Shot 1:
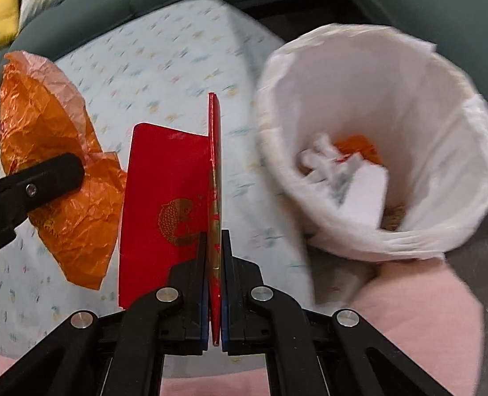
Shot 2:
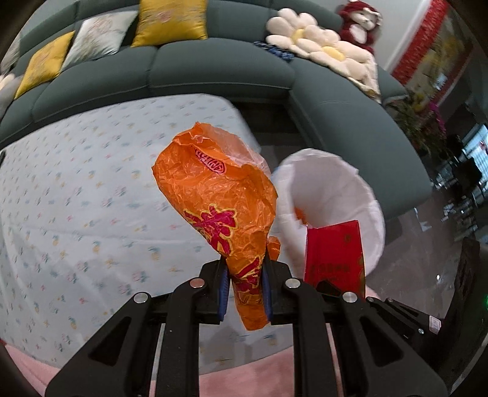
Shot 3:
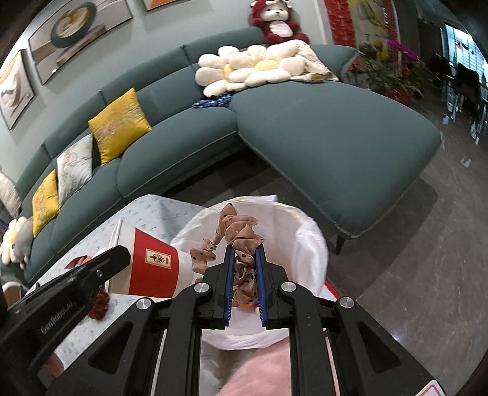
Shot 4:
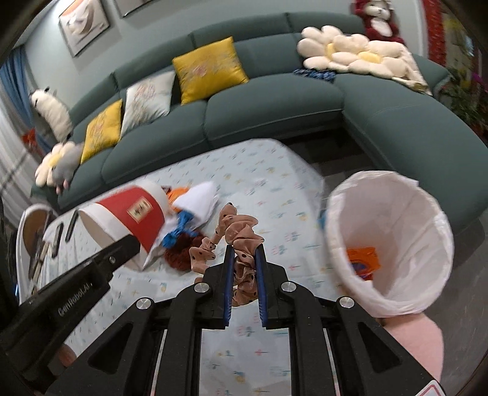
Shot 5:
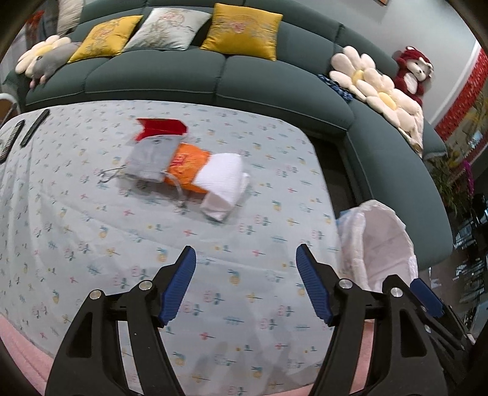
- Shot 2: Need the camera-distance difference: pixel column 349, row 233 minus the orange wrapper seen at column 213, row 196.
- about 1.7 inches
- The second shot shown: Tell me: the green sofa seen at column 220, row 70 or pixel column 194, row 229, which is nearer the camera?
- pixel column 194, row 229
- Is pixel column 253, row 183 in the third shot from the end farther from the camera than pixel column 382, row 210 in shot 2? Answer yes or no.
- yes
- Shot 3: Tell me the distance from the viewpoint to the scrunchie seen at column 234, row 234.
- about 4.8 inches
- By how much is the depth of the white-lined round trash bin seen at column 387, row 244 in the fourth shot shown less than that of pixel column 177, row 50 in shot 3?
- 25.9 inches
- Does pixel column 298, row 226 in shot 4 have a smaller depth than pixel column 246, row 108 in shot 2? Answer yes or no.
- yes
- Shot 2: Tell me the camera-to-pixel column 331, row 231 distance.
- about 5.6 inches
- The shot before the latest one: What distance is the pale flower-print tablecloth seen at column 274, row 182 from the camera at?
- about 14.7 inches
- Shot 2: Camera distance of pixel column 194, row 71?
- about 25.4 inches
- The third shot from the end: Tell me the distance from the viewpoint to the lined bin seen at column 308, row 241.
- about 10.5 inches
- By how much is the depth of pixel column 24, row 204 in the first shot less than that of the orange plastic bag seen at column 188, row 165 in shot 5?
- 7.0 inches
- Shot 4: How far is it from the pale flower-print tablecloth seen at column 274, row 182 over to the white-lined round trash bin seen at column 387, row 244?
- about 12.6 inches
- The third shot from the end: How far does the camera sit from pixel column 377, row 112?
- about 21.7 inches
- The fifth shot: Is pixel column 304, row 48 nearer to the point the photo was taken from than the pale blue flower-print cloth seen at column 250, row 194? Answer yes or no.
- no
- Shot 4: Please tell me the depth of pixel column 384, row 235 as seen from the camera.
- about 14.2 inches
